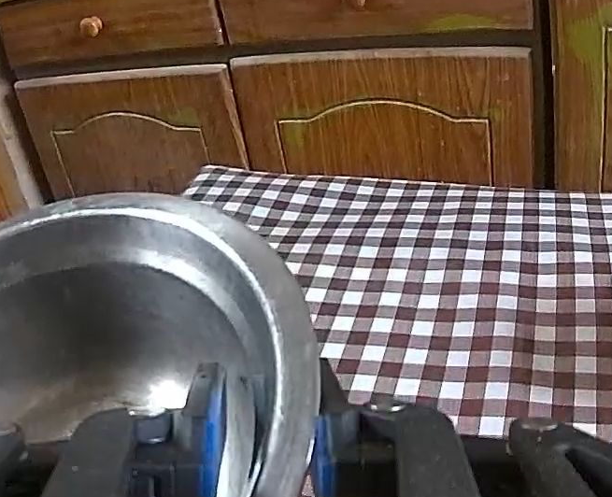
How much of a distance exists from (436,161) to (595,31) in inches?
9.85

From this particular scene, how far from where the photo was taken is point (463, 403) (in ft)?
1.475

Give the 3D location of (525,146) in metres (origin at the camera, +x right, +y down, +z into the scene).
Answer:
(0.255, -0.115, 0.770)

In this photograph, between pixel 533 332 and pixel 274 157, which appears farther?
pixel 274 157

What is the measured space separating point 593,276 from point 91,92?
710 millimetres

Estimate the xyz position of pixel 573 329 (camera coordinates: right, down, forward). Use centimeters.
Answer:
(19.7, 6.1, 48.3)

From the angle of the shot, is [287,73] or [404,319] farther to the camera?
[287,73]

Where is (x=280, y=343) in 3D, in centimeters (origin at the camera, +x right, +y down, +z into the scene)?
(-0.4, 1.7, 12.5)

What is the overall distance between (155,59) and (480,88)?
0.417m

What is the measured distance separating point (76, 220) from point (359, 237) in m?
0.462

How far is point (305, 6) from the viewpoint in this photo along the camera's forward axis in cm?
76.1

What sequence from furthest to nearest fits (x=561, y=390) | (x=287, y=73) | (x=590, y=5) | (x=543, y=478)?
(x=287, y=73) > (x=590, y=5) > (x=561, y=390) > (x=543, y=478)

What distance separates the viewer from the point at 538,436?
88 millimetres

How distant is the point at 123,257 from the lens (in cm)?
17.6

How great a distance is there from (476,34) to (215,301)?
0.644m

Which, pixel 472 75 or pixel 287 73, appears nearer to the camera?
pixel 472 75

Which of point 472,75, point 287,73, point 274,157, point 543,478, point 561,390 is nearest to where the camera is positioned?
point 543,478

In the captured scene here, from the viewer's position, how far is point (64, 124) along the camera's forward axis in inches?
38.44

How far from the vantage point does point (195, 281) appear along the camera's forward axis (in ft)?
0.537

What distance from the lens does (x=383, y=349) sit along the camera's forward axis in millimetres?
507

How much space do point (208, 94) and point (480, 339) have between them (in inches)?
20.51

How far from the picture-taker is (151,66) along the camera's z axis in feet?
2.881

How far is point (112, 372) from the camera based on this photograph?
0.186m
